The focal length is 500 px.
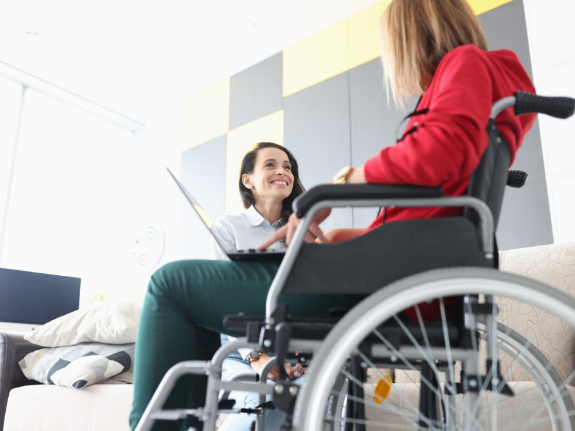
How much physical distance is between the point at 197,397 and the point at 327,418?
313 mm

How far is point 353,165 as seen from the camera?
3081mm

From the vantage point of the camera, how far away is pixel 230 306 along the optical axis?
0.97 m

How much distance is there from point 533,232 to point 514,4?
1191mm

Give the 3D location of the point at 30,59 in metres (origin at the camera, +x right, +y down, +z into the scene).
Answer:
(-1.98, -1.20, 3.82)

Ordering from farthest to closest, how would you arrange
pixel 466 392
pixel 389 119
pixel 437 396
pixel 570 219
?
1. pixel 389 119
2. pixel 570 219
3. pixel 437 396
4. pixel 466 392

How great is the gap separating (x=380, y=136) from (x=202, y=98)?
1871 millimetres

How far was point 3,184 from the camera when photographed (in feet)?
12.7

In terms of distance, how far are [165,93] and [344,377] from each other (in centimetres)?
370

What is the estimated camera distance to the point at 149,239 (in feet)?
14.0

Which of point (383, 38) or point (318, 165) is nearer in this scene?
point (383, 38)

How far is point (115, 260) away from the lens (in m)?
4.48

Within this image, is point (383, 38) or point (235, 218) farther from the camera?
point (235, 218)

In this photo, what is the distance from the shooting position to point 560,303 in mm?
686

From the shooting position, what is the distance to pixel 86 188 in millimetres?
4472

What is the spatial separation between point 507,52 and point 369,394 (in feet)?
2.84

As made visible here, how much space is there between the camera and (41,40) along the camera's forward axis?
360cm

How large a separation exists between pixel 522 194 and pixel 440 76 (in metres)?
1.73

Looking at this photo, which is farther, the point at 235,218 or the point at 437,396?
the point at 235,218

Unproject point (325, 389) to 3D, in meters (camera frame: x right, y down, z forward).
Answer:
(0.05, 0.24, 0.69)

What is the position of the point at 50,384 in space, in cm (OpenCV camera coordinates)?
(-98, 70, 205)

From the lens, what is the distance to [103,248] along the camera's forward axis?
14.8 ft

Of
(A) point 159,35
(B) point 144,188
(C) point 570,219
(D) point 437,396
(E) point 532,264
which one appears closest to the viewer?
(D) point 437,396
